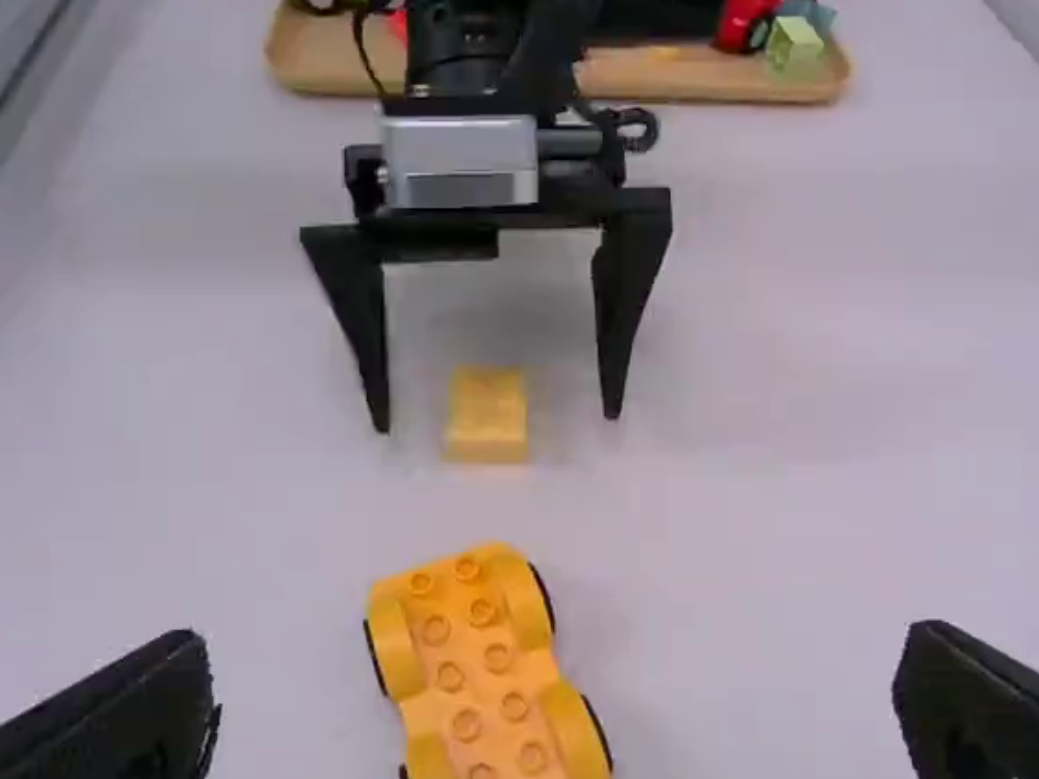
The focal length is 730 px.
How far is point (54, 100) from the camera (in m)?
0.423
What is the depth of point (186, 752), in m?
0.089
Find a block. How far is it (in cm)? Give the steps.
Pixel: (487, 431)
Edge pixels: (486, 369), (486, 463)
Size in pixels = 463 - 369 = 94 px
Physical size ≈ 4.0 cm
Depth = focal length · physical size / size in pixels = 730 · 4.0 / 94 = 31.1 cm
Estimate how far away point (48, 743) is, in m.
0.066
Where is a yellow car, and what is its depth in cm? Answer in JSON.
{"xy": [507, 744], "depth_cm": 21.6}
